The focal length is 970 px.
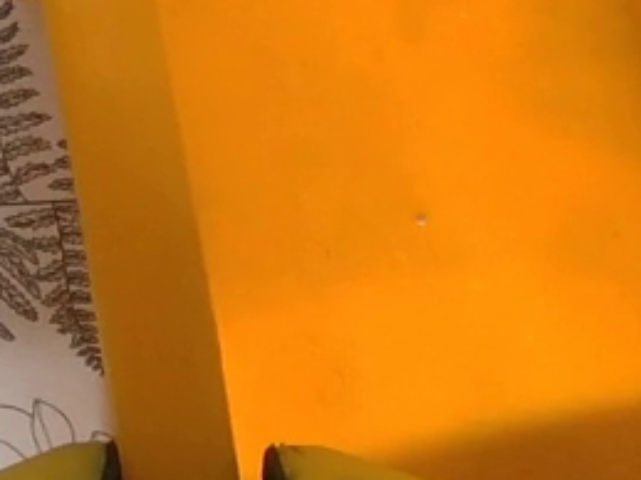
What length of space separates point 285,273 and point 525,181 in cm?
4.6

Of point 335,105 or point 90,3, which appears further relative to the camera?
point 335,105

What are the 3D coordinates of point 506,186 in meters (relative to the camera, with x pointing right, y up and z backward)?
(0.032, 0.010, -0.176)

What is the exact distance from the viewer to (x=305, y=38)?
0.558ft

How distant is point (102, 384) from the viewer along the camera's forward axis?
0.159m

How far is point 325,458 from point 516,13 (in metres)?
0.116

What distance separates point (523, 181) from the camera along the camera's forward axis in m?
0.177

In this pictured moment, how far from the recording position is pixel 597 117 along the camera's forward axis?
0.597 ft

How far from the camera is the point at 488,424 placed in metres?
0.172

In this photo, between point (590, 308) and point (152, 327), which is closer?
point (152, 327)

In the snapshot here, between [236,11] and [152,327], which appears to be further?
[236,11]

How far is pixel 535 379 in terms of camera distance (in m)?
0.175

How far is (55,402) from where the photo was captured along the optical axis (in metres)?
0.157

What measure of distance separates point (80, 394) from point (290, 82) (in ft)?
0.210

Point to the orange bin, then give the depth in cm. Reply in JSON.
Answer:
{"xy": [419, 162], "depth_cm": 17.3}

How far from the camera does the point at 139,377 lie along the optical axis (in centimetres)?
8.3

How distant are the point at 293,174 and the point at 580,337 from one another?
58 mm

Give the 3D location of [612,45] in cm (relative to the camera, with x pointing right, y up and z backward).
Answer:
(5.3, 3.6, -18.4)
